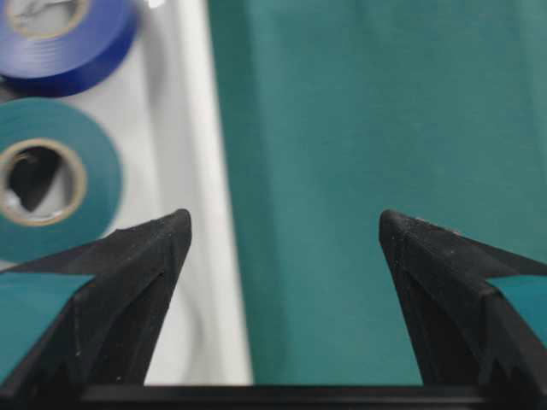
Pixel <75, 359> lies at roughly 10 cm from the camera.
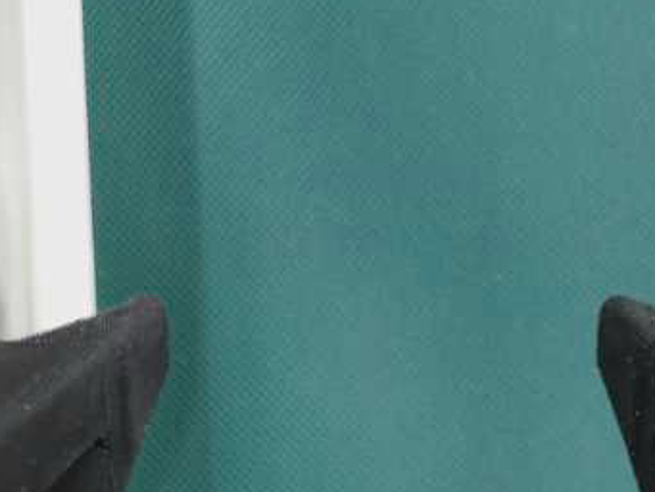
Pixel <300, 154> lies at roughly 24 cm from the camera.
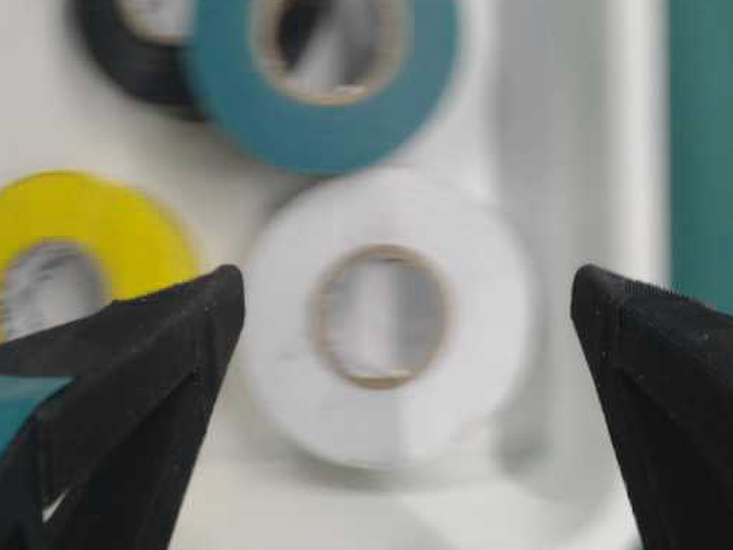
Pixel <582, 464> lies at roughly 22 cm from the camera.
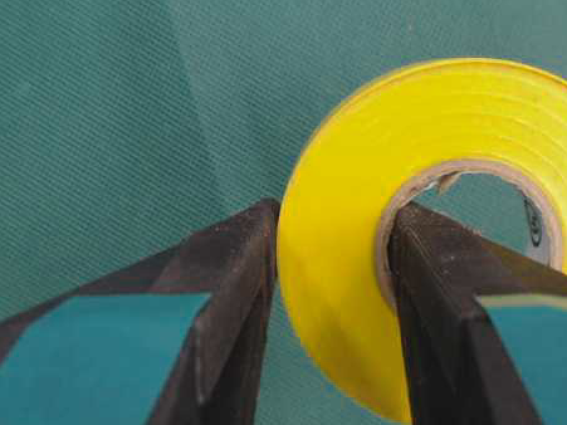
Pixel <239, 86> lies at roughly 22 cm from the camera.
